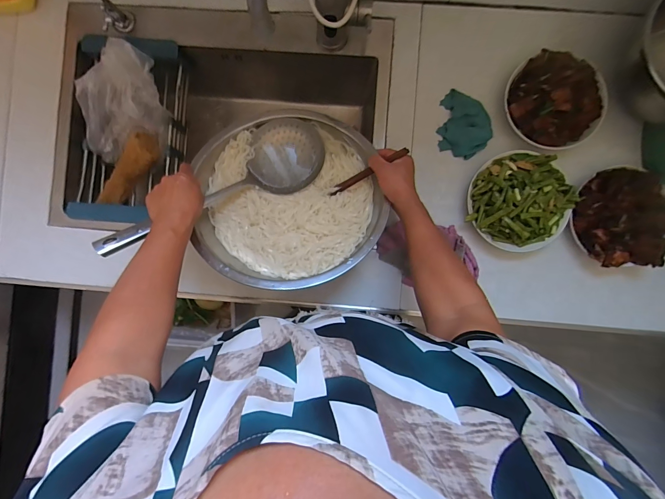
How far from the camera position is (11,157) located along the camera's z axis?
0.640m

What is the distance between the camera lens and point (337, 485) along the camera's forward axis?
0.541 feet

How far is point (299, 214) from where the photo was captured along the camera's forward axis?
575 millimetres

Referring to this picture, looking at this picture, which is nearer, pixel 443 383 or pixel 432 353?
pixel 443 383

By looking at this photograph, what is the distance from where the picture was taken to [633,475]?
0.168m

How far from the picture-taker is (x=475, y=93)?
2.011 feet

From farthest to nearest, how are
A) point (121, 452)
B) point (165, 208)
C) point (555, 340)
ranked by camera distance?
point (555, 340) → point (165, 208) → point (121, 452)

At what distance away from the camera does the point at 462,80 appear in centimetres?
61.6

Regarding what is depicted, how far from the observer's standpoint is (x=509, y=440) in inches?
7.32

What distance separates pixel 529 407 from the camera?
0.203 m

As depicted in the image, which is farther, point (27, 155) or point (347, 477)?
point (27, 155)

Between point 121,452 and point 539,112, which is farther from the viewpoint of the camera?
point 539,112

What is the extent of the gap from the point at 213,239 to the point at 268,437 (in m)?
0.443

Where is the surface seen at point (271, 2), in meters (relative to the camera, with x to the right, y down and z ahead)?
(-0.116, -0.467, 0.620)

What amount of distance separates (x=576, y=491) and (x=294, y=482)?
14.0 centimetres

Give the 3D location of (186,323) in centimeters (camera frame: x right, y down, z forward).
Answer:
(-40.1, 20.2, 88.4)

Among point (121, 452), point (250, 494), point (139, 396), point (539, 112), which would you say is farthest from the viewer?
point (539, 112)

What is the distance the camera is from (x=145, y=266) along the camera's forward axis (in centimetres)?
39.1

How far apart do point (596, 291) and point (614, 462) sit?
1.781 ft

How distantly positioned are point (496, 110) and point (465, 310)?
41.6cm

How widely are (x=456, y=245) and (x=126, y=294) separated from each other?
51.3 cm

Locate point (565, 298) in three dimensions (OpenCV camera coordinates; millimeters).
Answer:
(421, 89, 600)

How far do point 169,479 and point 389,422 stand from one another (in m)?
0.134
